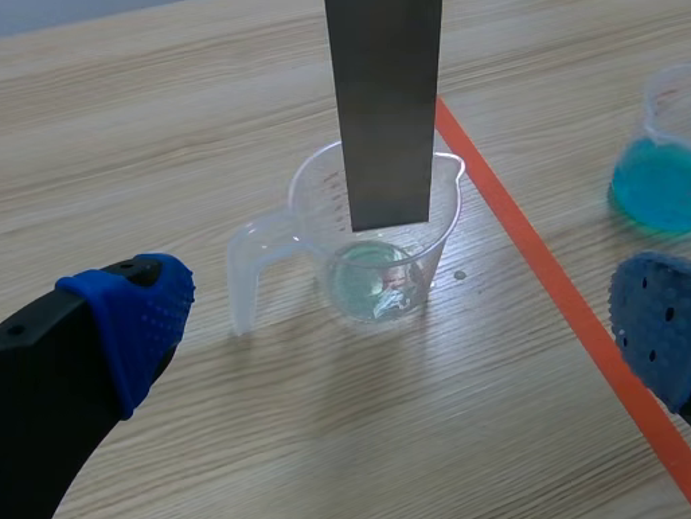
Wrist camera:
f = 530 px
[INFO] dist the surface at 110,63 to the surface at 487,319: 0.416 m
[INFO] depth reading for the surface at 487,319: 0.343 m
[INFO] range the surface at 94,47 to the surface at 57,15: 0.464 m
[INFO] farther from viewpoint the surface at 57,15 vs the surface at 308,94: the surface at 57,15
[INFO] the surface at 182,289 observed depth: 0.107 m
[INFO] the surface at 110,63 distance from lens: 0.499 m
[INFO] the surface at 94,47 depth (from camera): 0.512 m
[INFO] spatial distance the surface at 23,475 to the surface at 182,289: 0.043 m
